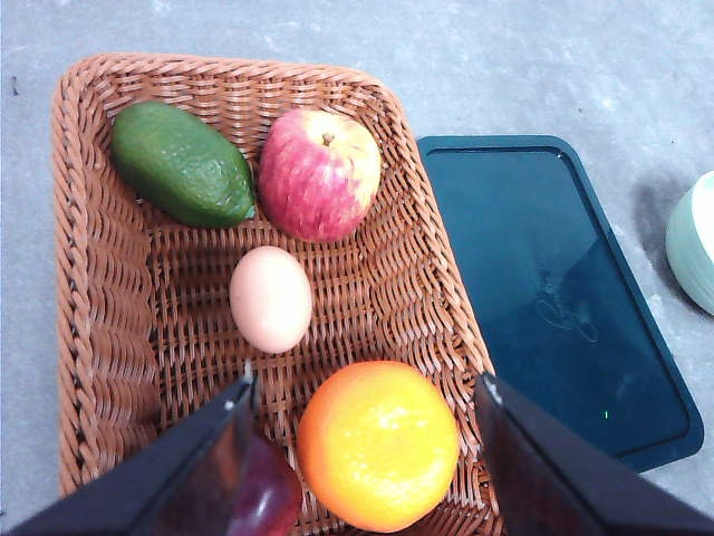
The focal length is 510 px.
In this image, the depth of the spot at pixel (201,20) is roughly 39.7 cm.
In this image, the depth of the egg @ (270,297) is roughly 26.1 cm.
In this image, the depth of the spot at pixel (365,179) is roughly 28.4 cm.
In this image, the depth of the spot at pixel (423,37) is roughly 47.3 cm.
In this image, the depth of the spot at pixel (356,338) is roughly 31.1 cm.
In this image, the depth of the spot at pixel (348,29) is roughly 44.6 cm.
